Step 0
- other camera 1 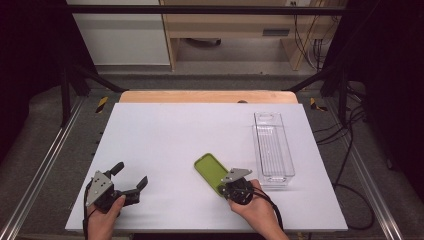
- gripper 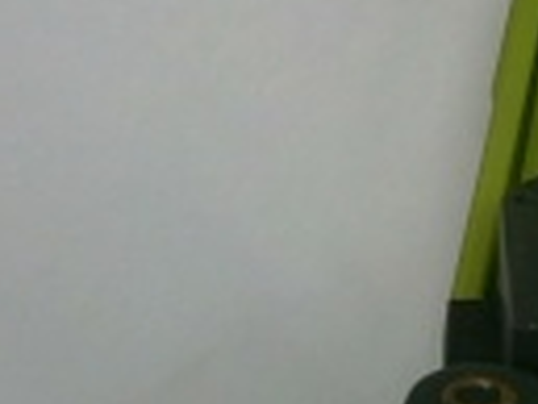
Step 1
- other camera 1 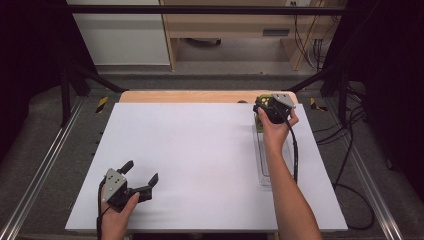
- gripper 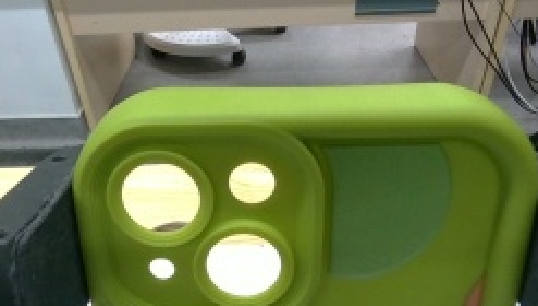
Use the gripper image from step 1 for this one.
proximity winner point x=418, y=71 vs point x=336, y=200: Point x=336, y=200
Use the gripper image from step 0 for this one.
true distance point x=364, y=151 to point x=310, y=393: 3.4 cm
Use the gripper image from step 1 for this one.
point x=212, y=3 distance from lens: 124.3 cm
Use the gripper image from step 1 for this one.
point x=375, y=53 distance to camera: 189.4 cm
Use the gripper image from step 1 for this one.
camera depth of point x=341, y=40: 200.8 cm
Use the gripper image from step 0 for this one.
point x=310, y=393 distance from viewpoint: 11.4 cm
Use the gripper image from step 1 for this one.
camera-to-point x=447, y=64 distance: 159.5 cm
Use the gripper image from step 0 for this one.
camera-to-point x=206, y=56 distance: 13.9 cm
